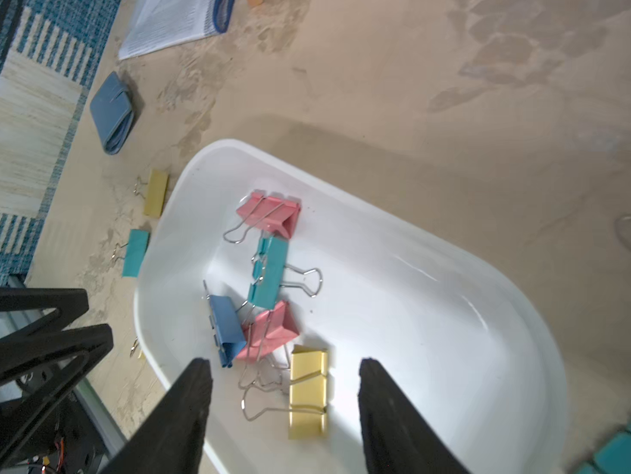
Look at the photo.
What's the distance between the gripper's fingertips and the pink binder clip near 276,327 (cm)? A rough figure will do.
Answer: Straight-line range from the fingertips to the pink binder clip near 276,327: 13 centimeters.
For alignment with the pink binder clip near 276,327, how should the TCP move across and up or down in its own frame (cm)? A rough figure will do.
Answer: To center the pink binder clip near 276,327 on the tool axis, the gripper moves 1 centimeter to the left and 8 centimeters down.
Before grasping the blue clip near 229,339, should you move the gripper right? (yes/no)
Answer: No
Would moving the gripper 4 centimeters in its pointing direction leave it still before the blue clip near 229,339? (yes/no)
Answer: Yes
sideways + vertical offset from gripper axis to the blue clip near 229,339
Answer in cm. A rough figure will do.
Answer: To center the blue clip near 229,339 on the tool axis, the gripper moves 4 centimeters left and 9 centimeters down.
